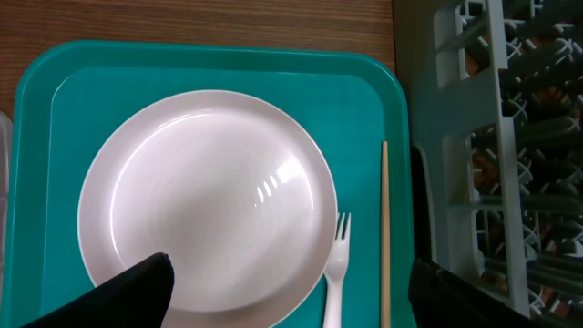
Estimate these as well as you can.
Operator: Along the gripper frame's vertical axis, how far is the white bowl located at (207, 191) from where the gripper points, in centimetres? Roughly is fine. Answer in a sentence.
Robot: The gripper's vertical error to the white bowl located at (207, 191), expressed in its own frame, is 5 centimetres down.
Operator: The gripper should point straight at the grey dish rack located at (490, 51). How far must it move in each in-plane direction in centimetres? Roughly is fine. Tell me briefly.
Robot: Approximately 12 centimetres to the right and 6 centimetres up.
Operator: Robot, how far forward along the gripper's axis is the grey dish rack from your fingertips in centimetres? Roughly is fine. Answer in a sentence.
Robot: The grey dish rack is 12 centimetres ahead.
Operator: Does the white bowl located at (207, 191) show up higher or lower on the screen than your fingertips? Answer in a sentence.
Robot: In the shot, the white bowl located at (207, 191) appears higher than the fingertips.
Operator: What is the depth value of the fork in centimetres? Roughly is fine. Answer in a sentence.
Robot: It's roughly 24 centimetres from the lens.
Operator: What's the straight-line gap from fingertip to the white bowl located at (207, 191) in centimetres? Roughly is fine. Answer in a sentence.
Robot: The fingertips are 15 centimetres from the white bowl.
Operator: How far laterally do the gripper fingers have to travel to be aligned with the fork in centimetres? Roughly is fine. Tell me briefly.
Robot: About 4 centimetres to the right.
